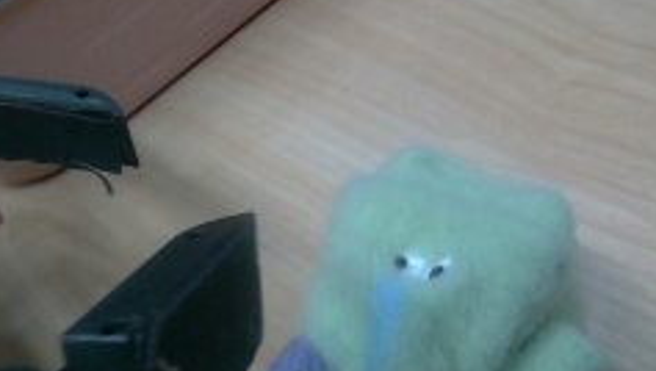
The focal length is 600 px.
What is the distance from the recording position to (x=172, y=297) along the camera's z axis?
73mm

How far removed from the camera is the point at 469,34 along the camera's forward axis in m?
0.273

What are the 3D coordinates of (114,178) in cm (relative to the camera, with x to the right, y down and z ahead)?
(-8.8, -0.2, 27.3)

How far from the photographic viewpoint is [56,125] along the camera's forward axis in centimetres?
17.0

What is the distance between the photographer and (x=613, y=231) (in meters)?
0.192

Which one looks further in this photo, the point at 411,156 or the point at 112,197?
the point at 112,197

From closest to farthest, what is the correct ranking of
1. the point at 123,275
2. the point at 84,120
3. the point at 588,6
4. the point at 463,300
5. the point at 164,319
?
the point at 164,319
the point at 463,300
the point at 84,120
the point at 123,275
the point at 588,6

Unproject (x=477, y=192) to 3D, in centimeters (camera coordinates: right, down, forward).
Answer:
(4.1, 0.2, 16.0)

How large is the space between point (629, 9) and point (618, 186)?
0.335 ft

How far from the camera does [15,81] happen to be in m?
0.171

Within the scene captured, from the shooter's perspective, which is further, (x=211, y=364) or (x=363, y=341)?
(x=363, y=341)

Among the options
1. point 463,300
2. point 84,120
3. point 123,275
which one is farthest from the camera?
point 123,275

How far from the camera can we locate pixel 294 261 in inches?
8.67

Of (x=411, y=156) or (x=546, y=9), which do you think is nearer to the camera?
(x=411, y=156)

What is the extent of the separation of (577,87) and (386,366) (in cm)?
15.6

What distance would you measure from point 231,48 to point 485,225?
198mm

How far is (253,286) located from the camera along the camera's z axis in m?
0.093

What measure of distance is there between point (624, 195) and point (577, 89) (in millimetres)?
56

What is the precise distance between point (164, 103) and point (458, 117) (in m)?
0.137

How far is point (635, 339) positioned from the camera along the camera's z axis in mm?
168

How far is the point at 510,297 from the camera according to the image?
13.7cm

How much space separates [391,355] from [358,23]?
20.0 centimetres

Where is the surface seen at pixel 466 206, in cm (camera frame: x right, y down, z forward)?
(3.7, 0.5, 15.6)
